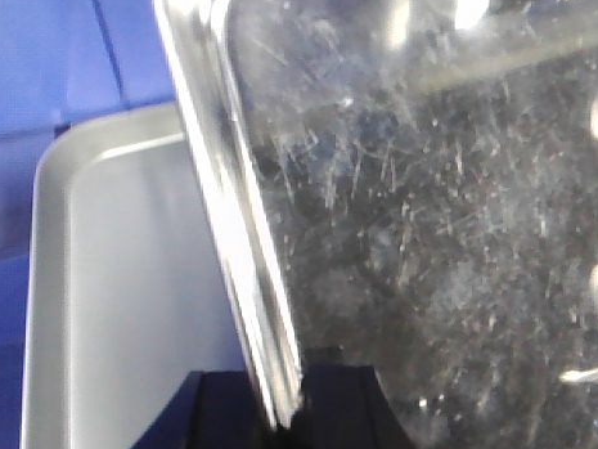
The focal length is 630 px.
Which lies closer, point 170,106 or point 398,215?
point 398,215

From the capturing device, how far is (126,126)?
0.300 m

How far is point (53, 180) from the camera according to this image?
0.944 ft

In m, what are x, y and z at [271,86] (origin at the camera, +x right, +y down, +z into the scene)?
(-0.008, -0.041, 0.187)

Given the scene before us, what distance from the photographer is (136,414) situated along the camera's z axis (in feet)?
0.743

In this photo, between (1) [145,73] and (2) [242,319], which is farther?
(1) [145,73]

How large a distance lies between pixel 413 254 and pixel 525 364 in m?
0.038

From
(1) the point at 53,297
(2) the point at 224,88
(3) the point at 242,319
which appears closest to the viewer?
(3) the point at 242,319

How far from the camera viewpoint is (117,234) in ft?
0.904

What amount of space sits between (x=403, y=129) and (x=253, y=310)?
72 mm

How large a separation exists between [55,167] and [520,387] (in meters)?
0.224

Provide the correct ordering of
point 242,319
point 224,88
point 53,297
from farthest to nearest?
point 53,297
point 224,88
point 242,319

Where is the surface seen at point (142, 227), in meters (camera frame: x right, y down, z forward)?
(-0.070, 0.001, 0.278)

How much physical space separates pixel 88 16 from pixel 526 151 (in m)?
0.199

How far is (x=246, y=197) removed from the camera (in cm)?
16.8

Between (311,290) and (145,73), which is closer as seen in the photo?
(311,290)

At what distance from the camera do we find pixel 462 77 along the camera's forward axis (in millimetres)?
194

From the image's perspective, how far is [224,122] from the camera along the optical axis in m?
0.179

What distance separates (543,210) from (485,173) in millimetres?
19

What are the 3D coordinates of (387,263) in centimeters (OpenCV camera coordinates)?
(2.3, 1.0, 16.7)

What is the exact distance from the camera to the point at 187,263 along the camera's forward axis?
26.8 cm

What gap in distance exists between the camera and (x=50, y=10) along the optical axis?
27.7 cm

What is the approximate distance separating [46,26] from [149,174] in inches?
3.12
